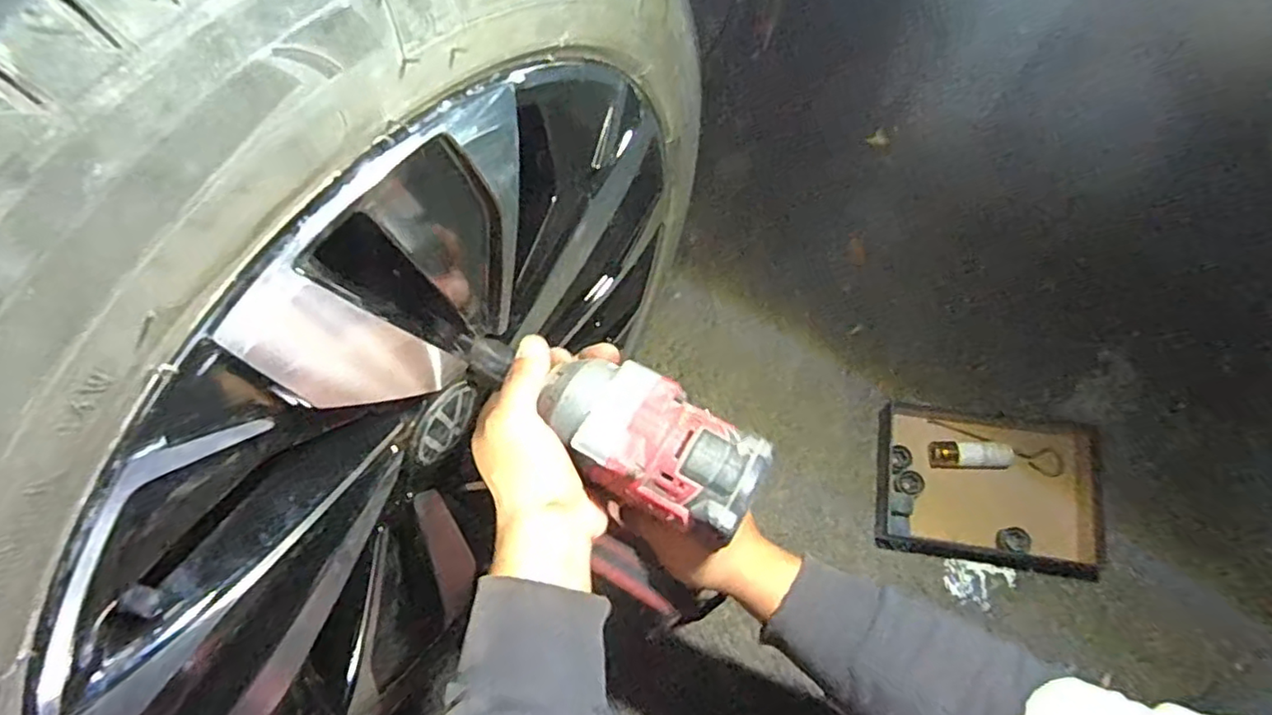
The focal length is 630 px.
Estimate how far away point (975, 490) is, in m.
0.673
